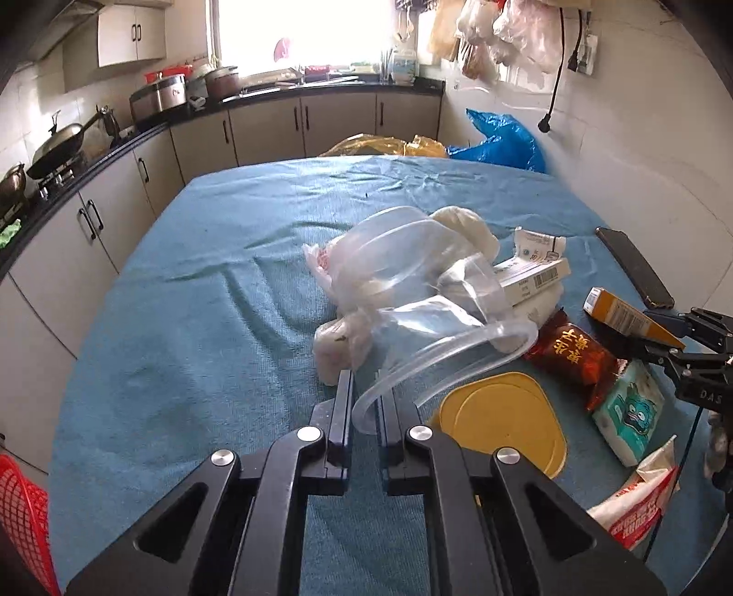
farthest of the blue cloth at [193, 284] and the spot at pixel [511, 487]: blue cloth at [193, 284]
the spot at pixel [150, 249] camera range (millimetres): 248
distance from camera to the spot at pixel [314, 227] (millimetres): 269
